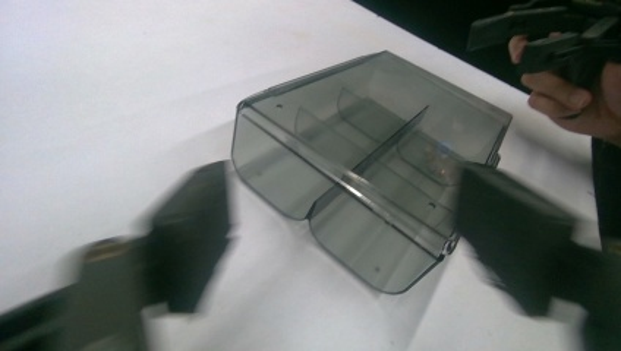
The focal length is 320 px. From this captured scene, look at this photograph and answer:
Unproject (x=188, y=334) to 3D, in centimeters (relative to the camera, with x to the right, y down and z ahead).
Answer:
(-4.9, 6.4, 12.7)

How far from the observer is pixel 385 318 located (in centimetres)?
15.7

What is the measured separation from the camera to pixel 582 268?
0.06m

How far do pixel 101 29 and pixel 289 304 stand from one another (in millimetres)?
275

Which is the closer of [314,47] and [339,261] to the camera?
[339,261]

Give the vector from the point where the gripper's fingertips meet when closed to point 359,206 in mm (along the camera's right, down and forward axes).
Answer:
(13, 12, 35)

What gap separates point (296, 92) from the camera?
8.02 inches

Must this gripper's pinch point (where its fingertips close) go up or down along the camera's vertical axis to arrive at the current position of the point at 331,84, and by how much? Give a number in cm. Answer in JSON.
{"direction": "up", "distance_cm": 7.1}

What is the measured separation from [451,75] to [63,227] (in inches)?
18.48

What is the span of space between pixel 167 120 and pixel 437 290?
0.20 metres

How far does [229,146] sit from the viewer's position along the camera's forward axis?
211 mm

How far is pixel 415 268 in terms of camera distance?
0.467 ft

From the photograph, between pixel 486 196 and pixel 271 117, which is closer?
pixel 486 196

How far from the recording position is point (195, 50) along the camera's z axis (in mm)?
289

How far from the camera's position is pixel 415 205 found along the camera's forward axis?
0.22 metres

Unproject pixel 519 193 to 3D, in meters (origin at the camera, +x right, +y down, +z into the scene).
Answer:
(0.049, 0.004, 0.074)

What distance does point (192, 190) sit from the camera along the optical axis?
0.07 m

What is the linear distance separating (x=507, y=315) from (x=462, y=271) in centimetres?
3.2

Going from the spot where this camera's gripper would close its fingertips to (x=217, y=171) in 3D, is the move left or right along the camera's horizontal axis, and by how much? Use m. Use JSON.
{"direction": "left", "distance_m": 0.034}

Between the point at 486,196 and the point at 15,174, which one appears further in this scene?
the point at 15,174

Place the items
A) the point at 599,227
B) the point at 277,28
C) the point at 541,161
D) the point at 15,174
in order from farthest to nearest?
1. the point at 277,28
2. the point at 541,161
3. the point at 599,227
4. the point at 15,174

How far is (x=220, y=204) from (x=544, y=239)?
2.82 inches

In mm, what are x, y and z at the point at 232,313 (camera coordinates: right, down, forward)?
(-34, 60, 137)

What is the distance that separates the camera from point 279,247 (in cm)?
16.8

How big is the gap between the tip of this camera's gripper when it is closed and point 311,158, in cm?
4.3

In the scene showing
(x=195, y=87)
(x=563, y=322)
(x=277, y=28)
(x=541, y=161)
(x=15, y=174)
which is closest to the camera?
(x=15, y=174)

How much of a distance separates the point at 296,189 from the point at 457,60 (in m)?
0.47
